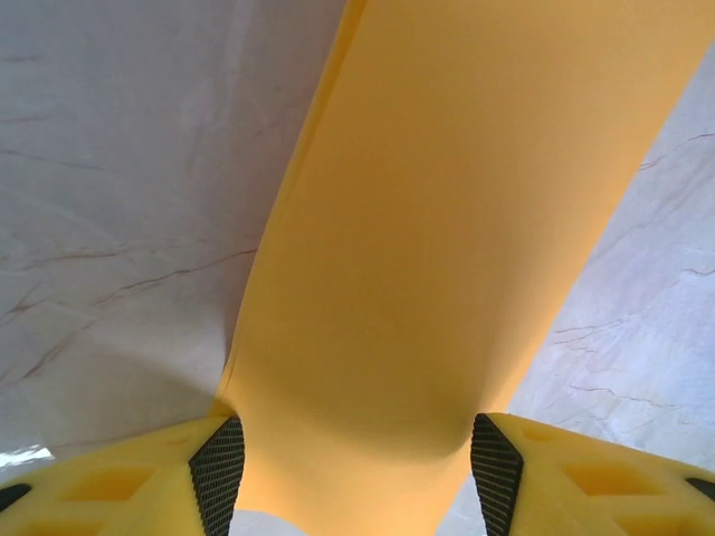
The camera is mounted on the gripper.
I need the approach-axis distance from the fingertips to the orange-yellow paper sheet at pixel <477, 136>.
approximately 1.7 cm

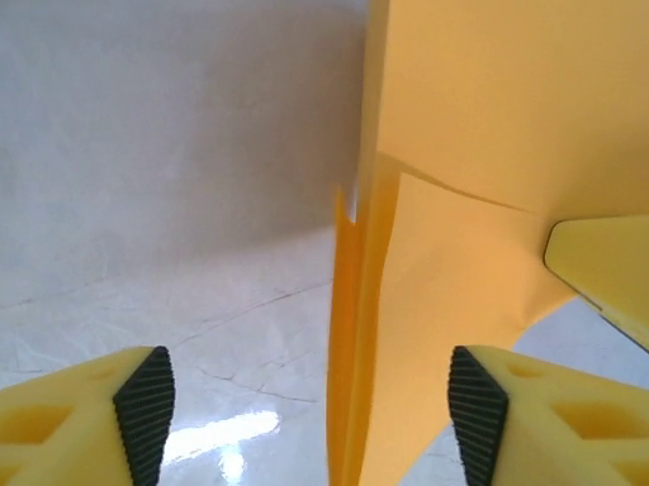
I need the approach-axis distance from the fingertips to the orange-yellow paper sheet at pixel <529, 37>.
approximately 8.6 cm

